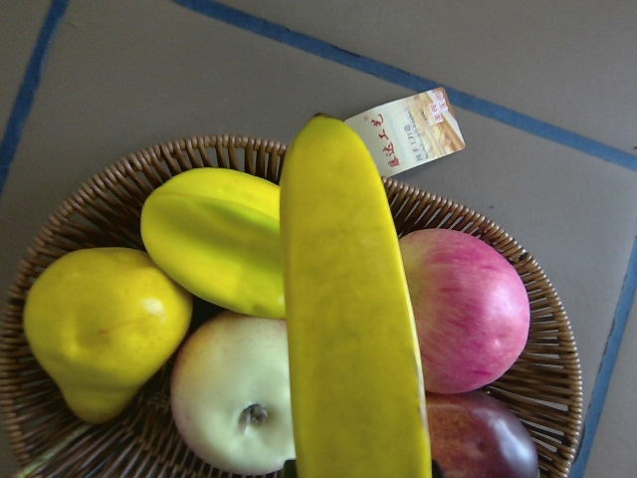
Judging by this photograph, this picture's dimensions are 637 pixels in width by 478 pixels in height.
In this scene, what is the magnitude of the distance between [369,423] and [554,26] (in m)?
0.314

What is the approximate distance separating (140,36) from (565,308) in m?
0.322

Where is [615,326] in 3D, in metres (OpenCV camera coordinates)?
(0.200, 0.060, 0.310)

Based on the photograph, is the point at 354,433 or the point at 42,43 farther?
the point at 42,43

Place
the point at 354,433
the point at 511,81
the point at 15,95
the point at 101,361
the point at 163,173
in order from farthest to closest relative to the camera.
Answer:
1. the point at 511,81
2. the point at 15,95
3. the point at 163,173
4. the point at 101,361
5. the point at 354,433

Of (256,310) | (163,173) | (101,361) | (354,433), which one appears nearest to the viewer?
(354,433)

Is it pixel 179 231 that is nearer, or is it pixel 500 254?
pixel 179 231

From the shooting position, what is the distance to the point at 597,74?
31.0 cm

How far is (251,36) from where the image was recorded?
28.6 centimetres

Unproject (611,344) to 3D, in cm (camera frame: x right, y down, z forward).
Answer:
(19.7, 7.2, 30.9)

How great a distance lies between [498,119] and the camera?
0.991 ft

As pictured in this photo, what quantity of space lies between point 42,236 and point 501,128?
277 millimetres

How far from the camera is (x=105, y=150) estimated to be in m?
0.276

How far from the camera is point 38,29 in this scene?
0.893 ft

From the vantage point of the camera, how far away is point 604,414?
0.308 metres

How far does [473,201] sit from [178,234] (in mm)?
188

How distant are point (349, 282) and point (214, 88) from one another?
215mm

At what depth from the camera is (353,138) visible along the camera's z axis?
0.444 ft

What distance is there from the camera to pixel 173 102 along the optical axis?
0.280m

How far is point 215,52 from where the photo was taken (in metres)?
0.283

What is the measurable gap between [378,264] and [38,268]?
0.198m

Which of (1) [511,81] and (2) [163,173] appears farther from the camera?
(1) [511,81]

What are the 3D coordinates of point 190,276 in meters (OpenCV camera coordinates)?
(-0.059, 0.018, 0.211)
